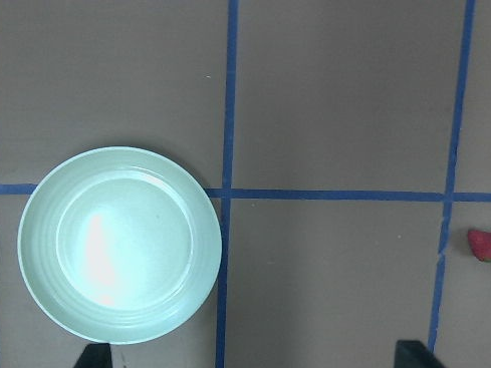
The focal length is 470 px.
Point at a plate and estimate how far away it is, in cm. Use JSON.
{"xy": [120, 243], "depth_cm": 48.3}
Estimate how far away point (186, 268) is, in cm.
49.0
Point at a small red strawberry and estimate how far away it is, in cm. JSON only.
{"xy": [486, 245], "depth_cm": 50.1}
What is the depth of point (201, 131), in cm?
48.2
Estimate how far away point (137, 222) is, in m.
0.482
